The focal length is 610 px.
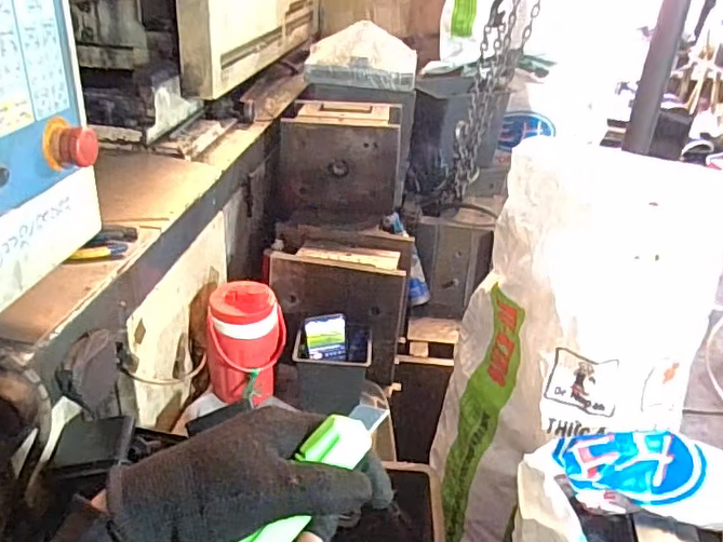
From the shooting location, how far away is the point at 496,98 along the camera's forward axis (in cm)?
147.6

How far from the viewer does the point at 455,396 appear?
1059 mm

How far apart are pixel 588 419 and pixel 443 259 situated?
0.77 m

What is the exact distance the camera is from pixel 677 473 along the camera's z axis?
0.77m

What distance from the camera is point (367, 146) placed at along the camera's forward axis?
1329mm

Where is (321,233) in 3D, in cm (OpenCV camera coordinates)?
(-8.5, -7.9, 129.9)

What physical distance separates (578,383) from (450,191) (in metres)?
0.87

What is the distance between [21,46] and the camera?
1.731 feet

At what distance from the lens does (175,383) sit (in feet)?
3.36

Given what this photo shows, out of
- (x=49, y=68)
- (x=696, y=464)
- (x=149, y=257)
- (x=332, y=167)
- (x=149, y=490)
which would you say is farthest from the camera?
(x=332, y=167)

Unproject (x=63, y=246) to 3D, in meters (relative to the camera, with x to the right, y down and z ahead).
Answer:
(-0.306, -0.025, 0.623)

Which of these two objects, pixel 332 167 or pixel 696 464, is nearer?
pixel 696 464

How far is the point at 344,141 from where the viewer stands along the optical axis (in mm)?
1334

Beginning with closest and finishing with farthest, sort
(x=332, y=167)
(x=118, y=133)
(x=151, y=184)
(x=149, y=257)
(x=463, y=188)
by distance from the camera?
(x=149, y=257), (x=151, y=184), (x=118, y=133), (x=332, y=167), (x=463, y=188)

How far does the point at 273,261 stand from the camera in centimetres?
111.1

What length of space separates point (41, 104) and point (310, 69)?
108.3cm

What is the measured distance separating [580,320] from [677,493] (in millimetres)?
248

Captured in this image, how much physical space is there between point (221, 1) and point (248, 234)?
1.532 feet

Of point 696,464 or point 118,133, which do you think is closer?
point 696,464

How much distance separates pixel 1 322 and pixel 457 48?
1636 mm

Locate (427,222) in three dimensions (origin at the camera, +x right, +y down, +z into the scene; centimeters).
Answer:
(16.3, -11.9, 153.5)

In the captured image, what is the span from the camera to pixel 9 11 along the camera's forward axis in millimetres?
508

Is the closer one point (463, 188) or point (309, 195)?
point (309, 195)
